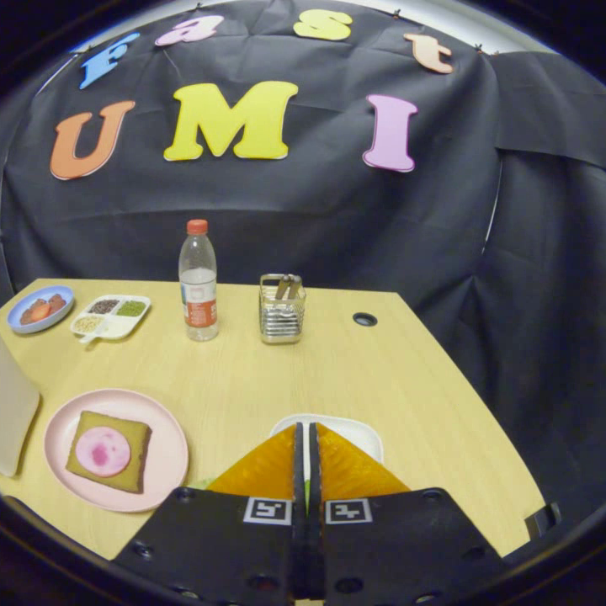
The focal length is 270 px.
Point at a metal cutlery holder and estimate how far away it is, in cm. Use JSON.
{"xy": [282, 310], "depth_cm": 47.1}
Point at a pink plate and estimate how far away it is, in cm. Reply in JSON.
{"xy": [168, 471], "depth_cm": 21.1}
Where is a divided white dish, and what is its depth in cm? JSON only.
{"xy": [110, 316], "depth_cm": 43.6}
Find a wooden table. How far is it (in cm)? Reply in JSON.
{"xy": [310, 370], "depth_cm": 43.4}
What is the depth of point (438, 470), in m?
0.259
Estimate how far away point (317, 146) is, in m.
0.625
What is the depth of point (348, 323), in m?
0.584
